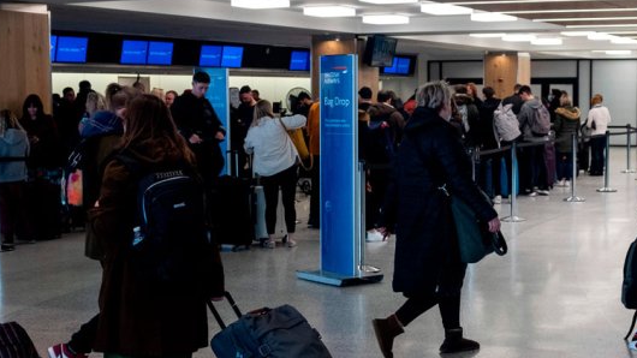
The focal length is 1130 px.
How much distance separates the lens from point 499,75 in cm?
2847

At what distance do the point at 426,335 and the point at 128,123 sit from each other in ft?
10.5

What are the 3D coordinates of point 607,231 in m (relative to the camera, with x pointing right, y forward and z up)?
(3.39, 13.01, -0.61)

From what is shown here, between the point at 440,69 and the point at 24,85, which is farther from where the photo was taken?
the point at 440,69

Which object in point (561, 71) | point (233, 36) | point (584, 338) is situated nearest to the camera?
point (584, 338)

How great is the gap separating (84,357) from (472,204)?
230 cm

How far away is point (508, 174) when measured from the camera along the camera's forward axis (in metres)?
17.7

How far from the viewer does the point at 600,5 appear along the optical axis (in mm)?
15758

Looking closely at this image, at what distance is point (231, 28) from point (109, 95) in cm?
1194

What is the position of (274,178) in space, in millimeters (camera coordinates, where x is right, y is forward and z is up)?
(-464, 12031, 6)

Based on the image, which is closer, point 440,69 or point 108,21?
point 108,21

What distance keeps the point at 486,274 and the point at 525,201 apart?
741 centimetres

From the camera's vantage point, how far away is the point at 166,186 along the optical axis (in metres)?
4.65

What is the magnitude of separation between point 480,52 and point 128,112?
87.4 ft

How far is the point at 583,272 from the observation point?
9.96 meters

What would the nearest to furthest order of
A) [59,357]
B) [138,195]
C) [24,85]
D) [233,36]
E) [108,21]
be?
1. [138,195]
2. [59,357]
3. [24,85]
4. [108,21]
5. [233,36]

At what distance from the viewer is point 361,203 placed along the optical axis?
9.44 meters

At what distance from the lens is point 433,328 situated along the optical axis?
7640mm

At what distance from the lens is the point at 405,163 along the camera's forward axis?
6582mm

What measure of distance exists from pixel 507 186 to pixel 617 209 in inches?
87.2

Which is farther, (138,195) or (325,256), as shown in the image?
(325,256)

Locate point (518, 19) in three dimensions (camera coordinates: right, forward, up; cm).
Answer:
(349, 1951, 278)

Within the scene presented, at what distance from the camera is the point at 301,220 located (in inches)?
582
